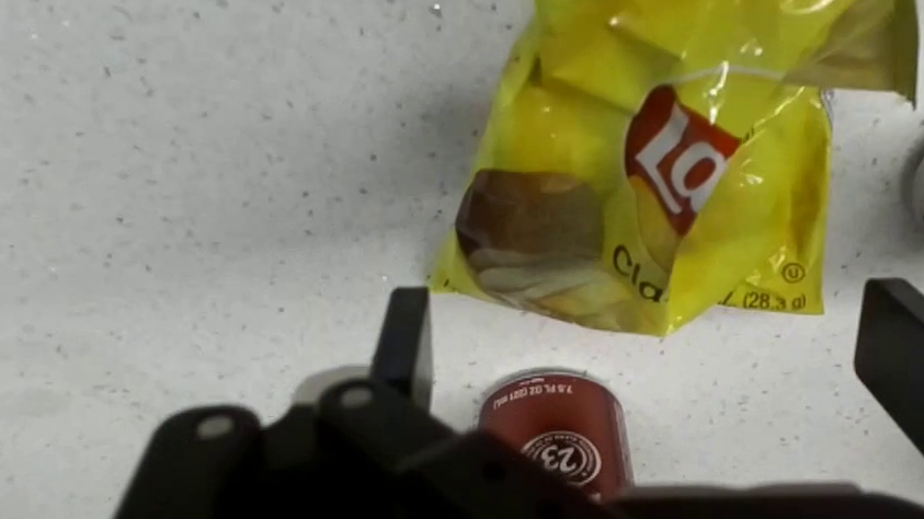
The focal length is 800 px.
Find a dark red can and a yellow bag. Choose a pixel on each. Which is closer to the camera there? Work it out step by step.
Dark red can: pixel (554, 412), depth ~ 28.5 cm
Yellow bag: pixel (641, 212), depth ~ 19.7 cm
Compare the depths: 19.7 < 28.5
Answer: yellow bag
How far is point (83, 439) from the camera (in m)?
0.330
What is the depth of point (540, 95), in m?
0.184
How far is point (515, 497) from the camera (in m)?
0.085
